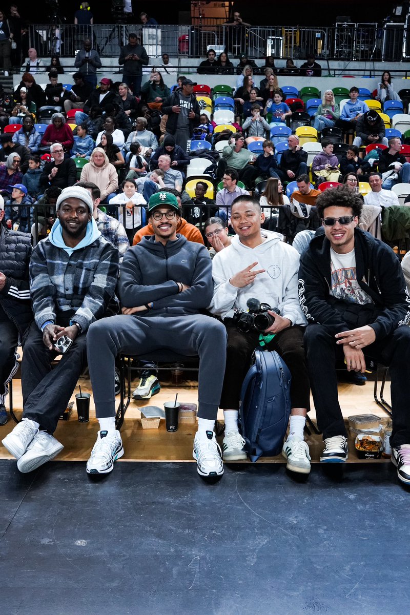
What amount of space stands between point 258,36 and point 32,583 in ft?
47.4

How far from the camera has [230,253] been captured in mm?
3527

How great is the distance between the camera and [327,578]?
2.09 m

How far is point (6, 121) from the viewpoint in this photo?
415 inches

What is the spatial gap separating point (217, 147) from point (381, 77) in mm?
5994

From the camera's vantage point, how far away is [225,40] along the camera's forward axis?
14508 mm

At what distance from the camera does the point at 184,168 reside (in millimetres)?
9117

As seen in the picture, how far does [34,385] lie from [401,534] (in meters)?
1.94

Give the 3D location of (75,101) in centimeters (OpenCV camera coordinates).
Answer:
(-258, -409, 1166)

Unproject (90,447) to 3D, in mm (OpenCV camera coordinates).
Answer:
(-616, 751, 3156)

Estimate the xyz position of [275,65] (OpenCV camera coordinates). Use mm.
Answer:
(1663, -5704, 13852)

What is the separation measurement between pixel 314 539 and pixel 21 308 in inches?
81.4

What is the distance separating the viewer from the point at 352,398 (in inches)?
153

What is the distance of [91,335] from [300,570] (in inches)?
60.0

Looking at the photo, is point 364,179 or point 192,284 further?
point 364,179

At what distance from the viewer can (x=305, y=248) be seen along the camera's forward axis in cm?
364

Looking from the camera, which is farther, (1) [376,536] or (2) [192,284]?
(2) [192,284]

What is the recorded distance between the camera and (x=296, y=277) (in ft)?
11.4

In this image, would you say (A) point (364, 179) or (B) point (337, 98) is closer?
(A) point (364, 179)

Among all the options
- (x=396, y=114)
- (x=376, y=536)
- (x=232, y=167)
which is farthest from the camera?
(x=396, y=114)

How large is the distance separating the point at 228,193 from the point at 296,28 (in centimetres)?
890

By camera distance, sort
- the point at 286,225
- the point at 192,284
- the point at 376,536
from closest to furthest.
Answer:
the point at 376,536 → the point at 192,284 → the point at 286,225

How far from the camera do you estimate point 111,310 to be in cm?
362
